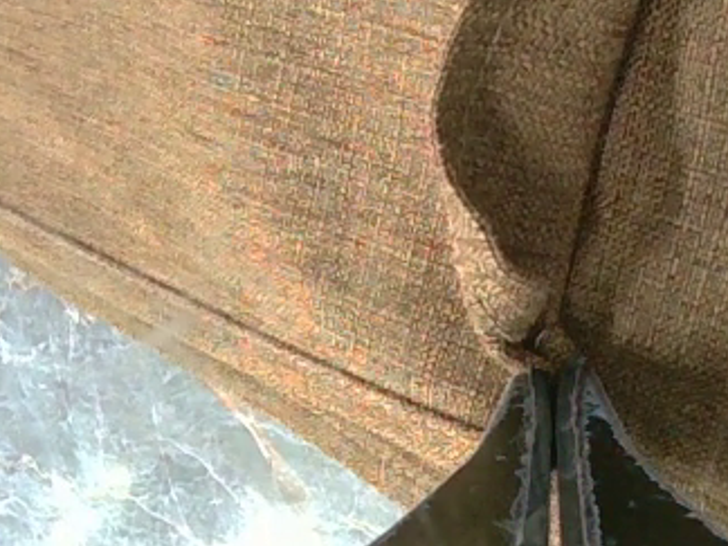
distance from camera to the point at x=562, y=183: 13.9 cm.
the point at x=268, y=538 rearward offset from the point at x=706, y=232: 9.0 cm.
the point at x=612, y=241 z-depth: 14.1 cm.
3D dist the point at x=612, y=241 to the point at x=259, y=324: 8.6 cm.
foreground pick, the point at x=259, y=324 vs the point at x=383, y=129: The point at x=383, y=129.
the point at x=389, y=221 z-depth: 17.2 cm.
